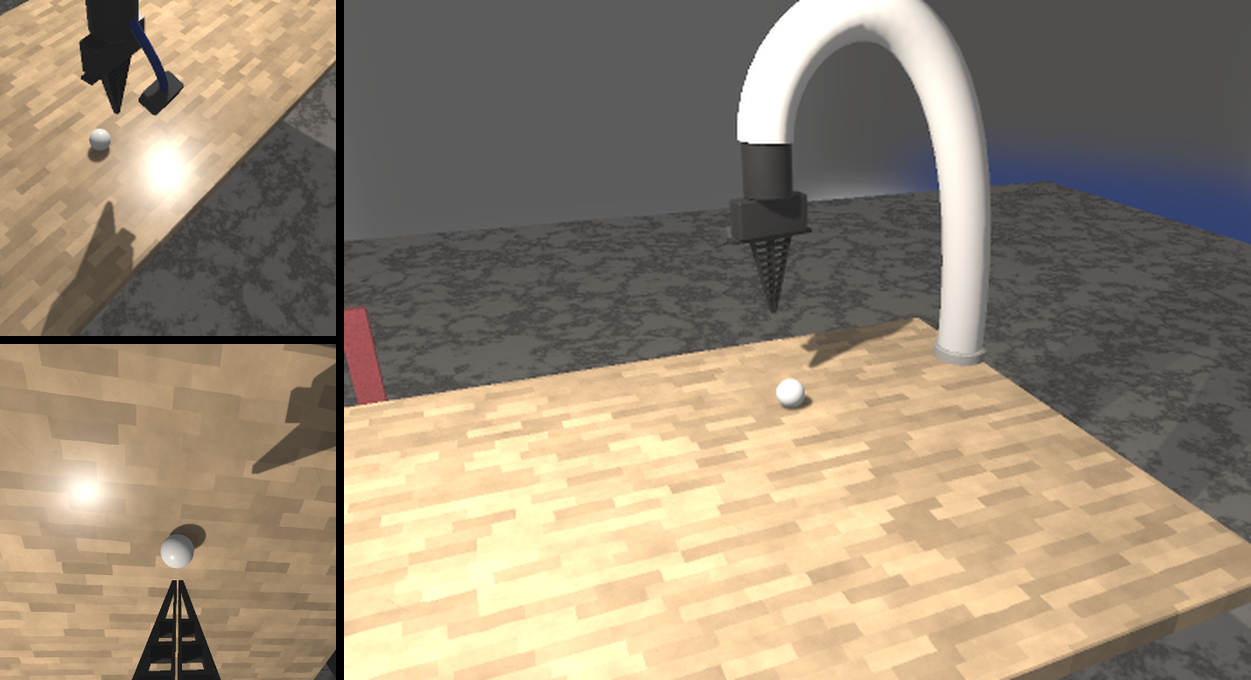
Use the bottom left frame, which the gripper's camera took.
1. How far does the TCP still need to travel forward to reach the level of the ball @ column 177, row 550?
Looks like 94 mm.
